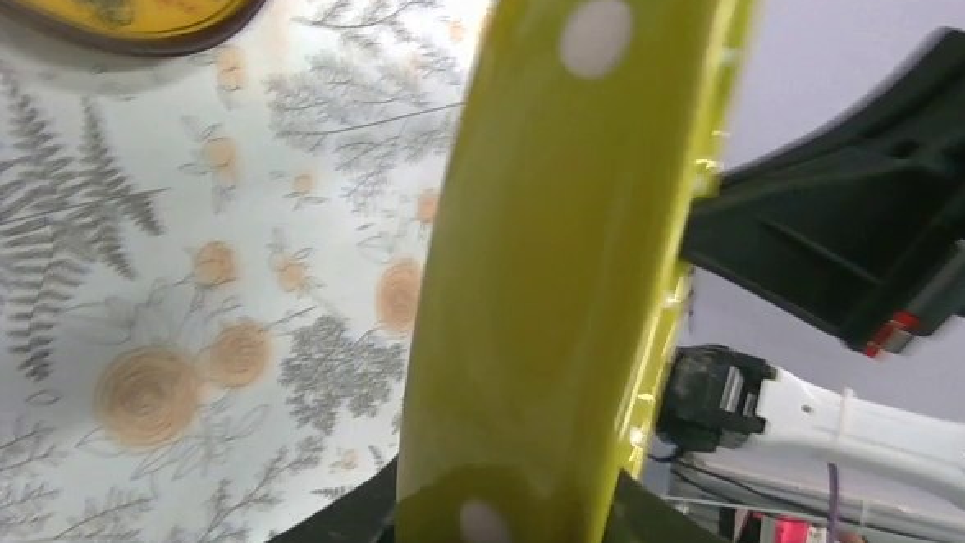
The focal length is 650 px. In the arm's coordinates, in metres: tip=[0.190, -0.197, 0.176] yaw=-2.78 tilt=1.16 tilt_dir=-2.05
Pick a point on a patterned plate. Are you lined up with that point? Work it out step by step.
Patterned plate: at (118, 7)
Spot straight below the gripper: (119, 360)
Offset right in the image: about 0.008 m
Offset up in the image: about 0.117 m
Image right, in the arm's axes = (cos(yaw), sin(yaw)) = (cos(-2.78), sin(-2.78)) = (-0.935, -0.354)
Image up, in the arm's axes = (-sin(yaw), cos(yaw)) = (0.354, -0.935)
Move = offset right * image right + offset up * image up = 0.008 * (-0.935, -0.354) + 0.117 * (0.354, -0.935) = (0.034, -0.112) m
New position = tip + move = (0.190, -0.197) + (0.034, -0.112) = (0.224, -0.309) m
Length of the move = sqrt(0.034^2 + (-0.112)^2) = 0.117 m
Lined up (within 0.02 m)? 0.117 >= 0.02, so no
